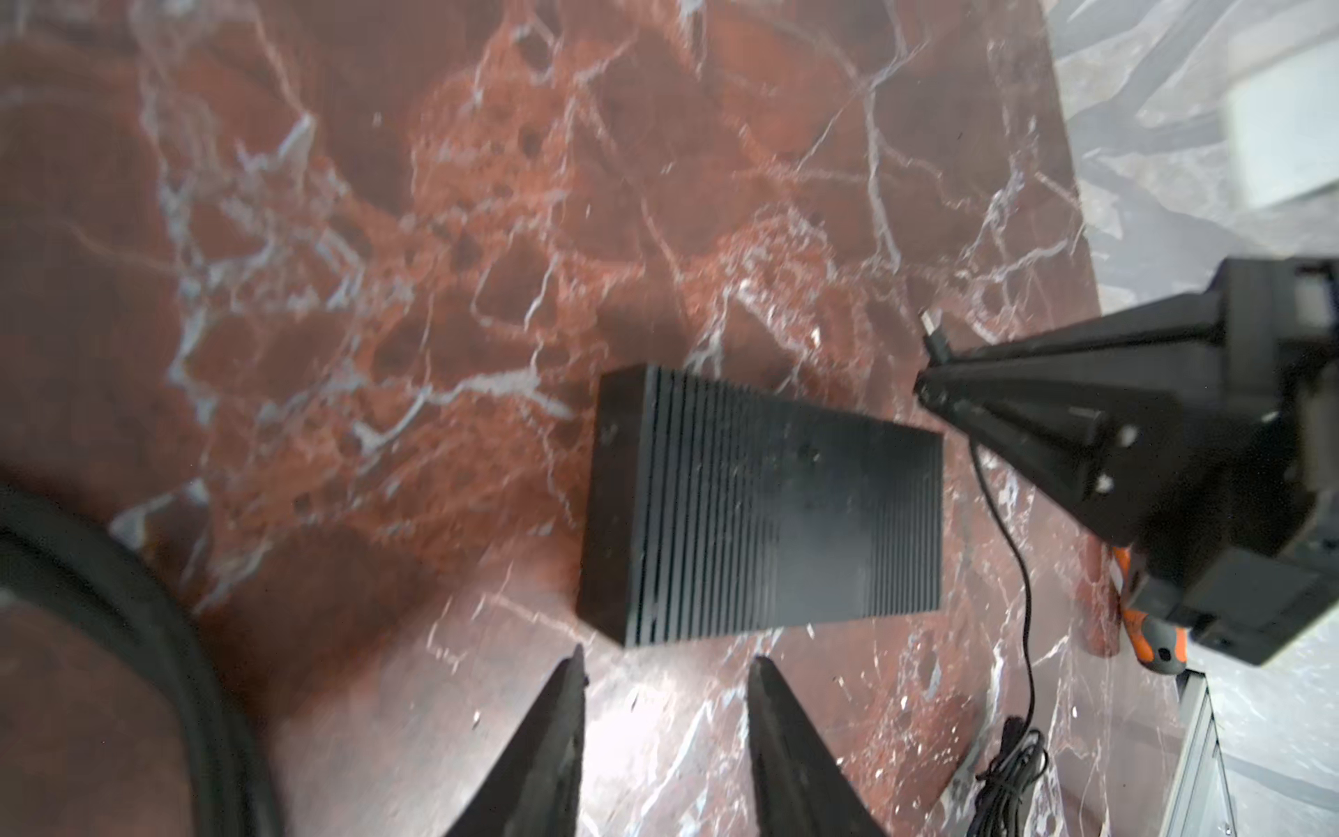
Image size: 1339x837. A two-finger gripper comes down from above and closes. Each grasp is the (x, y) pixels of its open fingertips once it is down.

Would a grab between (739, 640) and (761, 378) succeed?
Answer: Yes

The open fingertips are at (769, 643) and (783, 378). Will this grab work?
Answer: Yes

